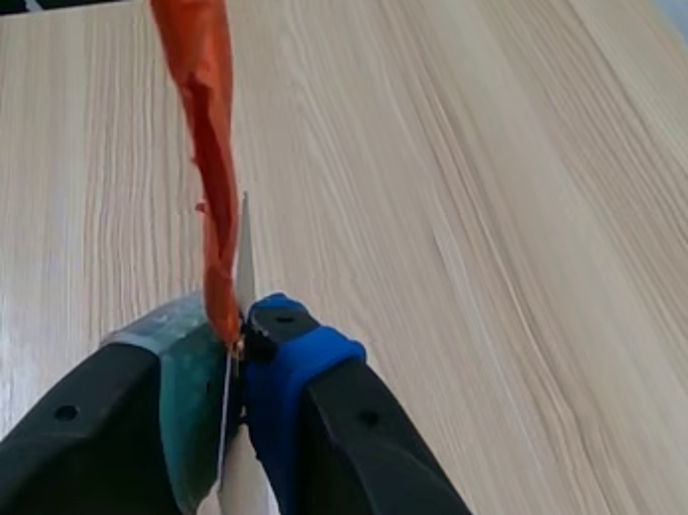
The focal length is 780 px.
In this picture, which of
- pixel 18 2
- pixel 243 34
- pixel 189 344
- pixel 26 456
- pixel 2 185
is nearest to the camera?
pixel 26 456

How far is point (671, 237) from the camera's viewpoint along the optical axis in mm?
511

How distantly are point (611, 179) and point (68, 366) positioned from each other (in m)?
0.377

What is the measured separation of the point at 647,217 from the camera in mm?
522

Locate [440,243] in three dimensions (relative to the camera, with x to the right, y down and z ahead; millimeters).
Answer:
(62, -8, 507)

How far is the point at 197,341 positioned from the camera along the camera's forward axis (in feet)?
0.354

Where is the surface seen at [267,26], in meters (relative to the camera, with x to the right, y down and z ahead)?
(-0.065, -0.194, 0.666)

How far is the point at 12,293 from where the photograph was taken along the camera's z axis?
47.8 cm

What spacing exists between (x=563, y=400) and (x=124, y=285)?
10.68 inches

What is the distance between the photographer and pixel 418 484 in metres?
0.077

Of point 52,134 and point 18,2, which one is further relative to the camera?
point 18,2

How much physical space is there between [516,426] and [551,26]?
38.2 cm

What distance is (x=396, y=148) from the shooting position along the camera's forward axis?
567mm

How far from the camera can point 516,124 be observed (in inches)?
22.99

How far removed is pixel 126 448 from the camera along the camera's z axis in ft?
0.294

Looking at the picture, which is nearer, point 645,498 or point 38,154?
point 645,498

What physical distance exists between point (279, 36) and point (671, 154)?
0.319 meters

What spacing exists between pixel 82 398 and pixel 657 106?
0.587m

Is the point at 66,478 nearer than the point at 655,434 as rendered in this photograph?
Yes

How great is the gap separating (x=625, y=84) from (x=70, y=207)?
0.423 metres

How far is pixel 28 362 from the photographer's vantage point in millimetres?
445

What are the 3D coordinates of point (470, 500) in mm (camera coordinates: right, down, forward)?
(64, 124, 392)

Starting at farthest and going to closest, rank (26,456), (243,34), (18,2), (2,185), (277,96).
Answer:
(18,2) > (243,34) > (277,96) > (2,185) > (26,456)
